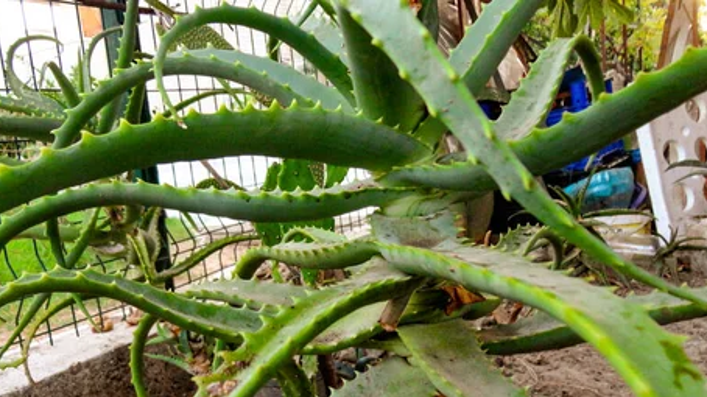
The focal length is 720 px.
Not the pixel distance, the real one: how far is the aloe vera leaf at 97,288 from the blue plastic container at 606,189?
The distance is about 2.48 m.
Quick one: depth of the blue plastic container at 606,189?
Estimated at 2.72 m.
